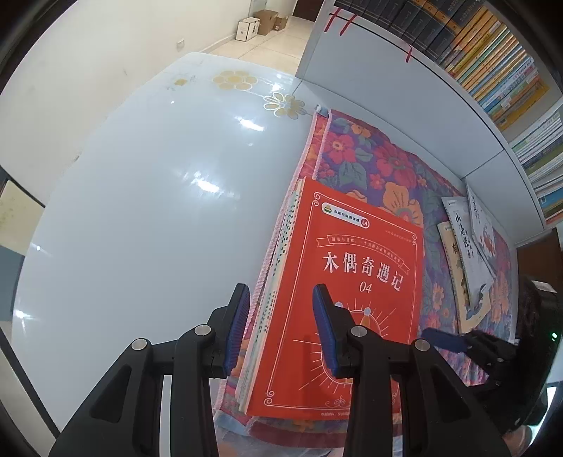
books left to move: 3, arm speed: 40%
**Question:** I'd like to know which is nearer the camera: the red book seen at [355, 281] or the spot at [226, 352].
**Answer:** The spot at [226, 352]

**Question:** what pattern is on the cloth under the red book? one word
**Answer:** Floral

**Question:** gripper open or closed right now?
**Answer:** The gripper is open.

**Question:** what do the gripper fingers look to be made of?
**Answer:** Black plastic or rubber

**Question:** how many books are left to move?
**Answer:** There are 3 books left to move.

